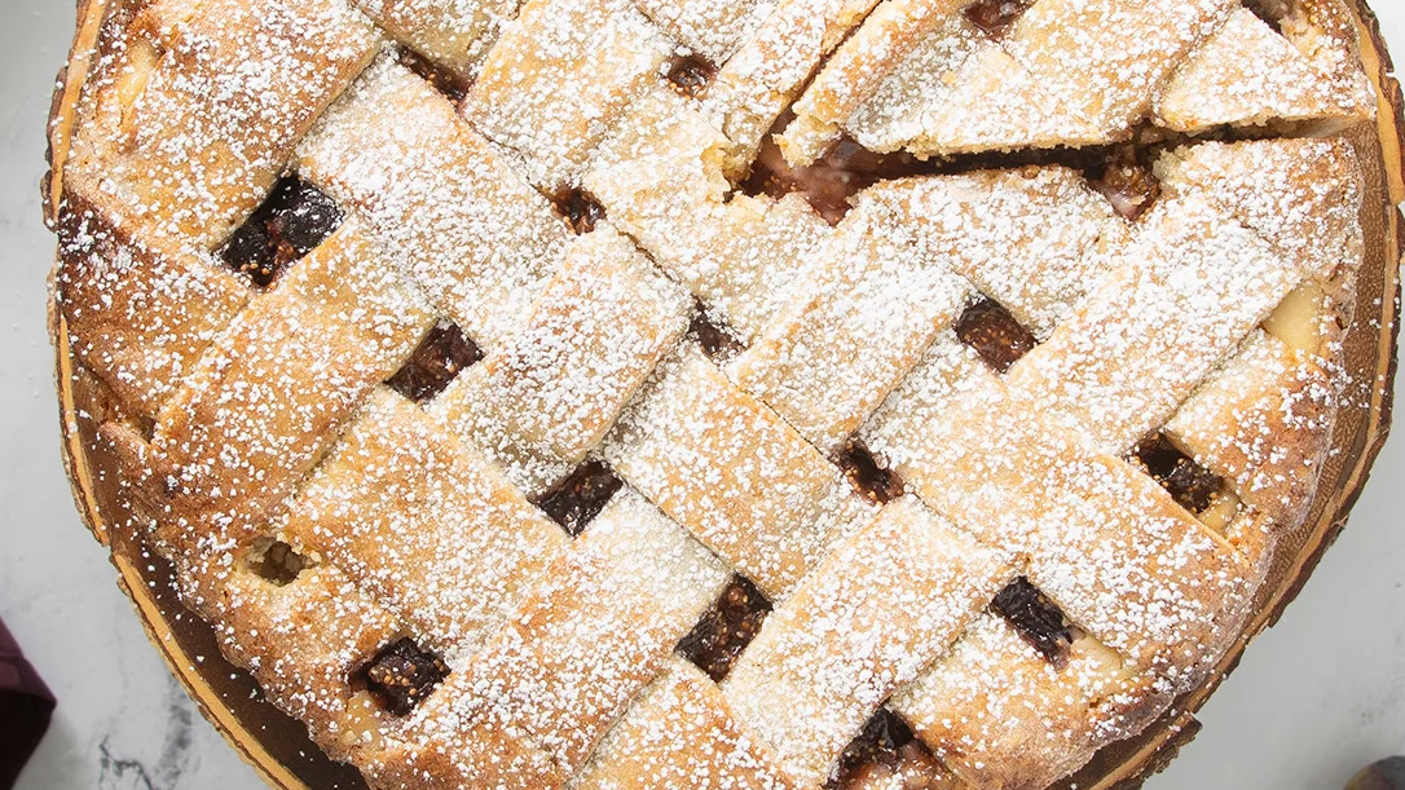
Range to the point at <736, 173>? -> 18.6 inches from the camera.
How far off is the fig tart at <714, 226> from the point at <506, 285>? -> Estimated: 1.6 inches.
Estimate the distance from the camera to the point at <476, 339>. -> Looks like 18.5 inches.
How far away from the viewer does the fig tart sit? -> Maybe 18.3 inches.
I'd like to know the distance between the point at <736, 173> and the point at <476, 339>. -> roughly 2.3 inches
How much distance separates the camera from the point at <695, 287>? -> It's about 18.4 inches away.
